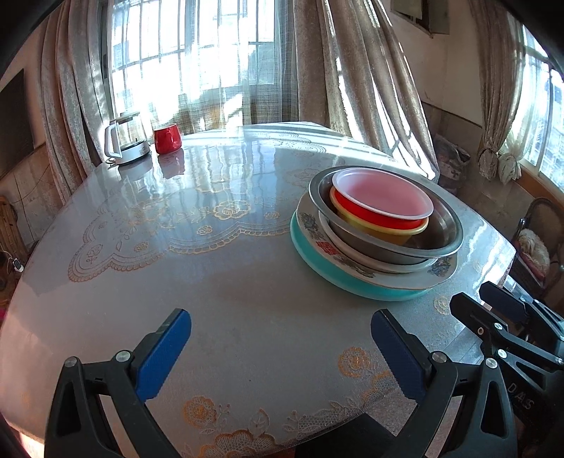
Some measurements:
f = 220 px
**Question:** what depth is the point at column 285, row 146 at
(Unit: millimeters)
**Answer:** Close to 556 mm.

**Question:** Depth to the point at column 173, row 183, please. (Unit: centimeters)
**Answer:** 39.5 cm or so.

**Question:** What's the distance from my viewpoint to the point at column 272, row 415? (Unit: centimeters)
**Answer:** Looks like 11.9 cm.

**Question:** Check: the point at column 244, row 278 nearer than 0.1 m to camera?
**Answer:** No.

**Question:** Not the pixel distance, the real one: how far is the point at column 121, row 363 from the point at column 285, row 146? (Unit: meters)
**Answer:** They're about 0.597 m apart.

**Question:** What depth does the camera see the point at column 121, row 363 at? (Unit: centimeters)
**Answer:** I'd estimate 5.6 cm.

